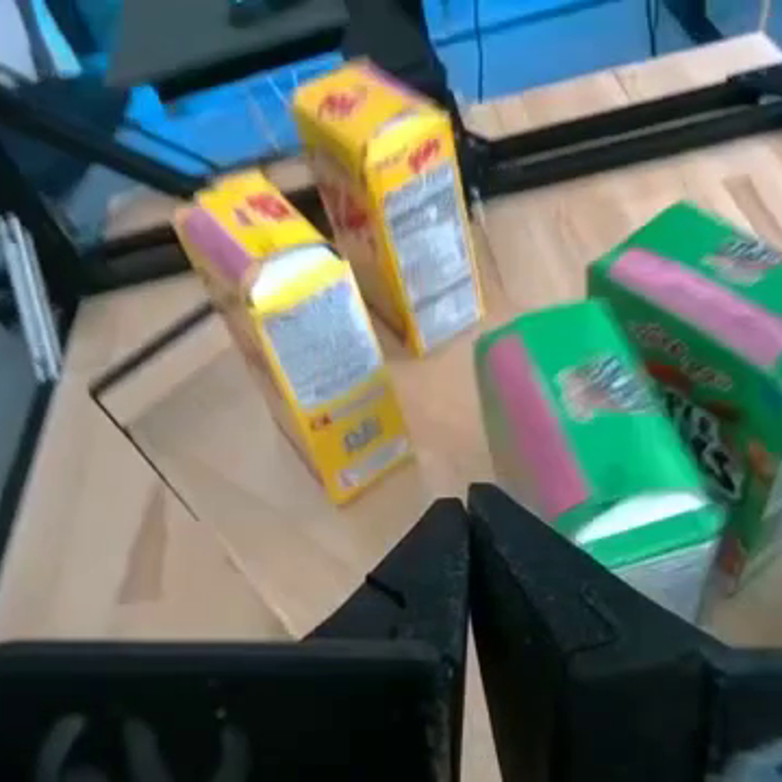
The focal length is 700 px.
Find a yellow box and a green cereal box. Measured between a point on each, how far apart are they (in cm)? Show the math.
Yellow box: at (281, 283), depth ≈ 23.5 cm
Green cereal box: at (767, 344), depth ≈ 17.5 cm
Gap across the image ≈ 13.4 cm
Depth gap = 23.5 - 17.5 = 6.0 cm
Straight-line distance = sqrt(gap across the image^2 + depth gap^2) = sqrt(13.4^2 + 6.0^2) = 14.7 cm
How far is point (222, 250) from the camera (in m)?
0.25
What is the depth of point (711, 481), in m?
0.22
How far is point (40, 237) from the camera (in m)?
0.68
